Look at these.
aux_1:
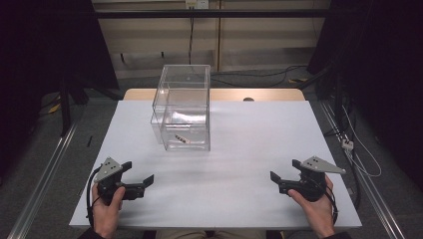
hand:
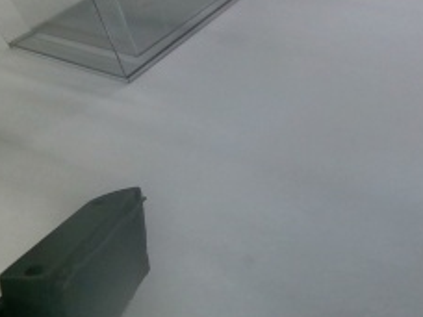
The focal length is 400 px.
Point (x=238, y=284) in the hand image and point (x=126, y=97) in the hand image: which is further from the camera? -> Point (x=126, y=97) in the hand image.
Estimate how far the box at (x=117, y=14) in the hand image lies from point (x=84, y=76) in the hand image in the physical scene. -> 6.5 cm.
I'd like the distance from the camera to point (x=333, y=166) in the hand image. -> 21.0 cm.
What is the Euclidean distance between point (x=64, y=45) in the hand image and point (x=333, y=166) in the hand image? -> 27.4 cm.
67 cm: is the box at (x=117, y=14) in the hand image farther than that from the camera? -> No.
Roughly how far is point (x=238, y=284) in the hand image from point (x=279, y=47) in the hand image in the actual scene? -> 19.7 cm.
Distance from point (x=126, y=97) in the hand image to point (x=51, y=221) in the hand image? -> 10.9 cm.
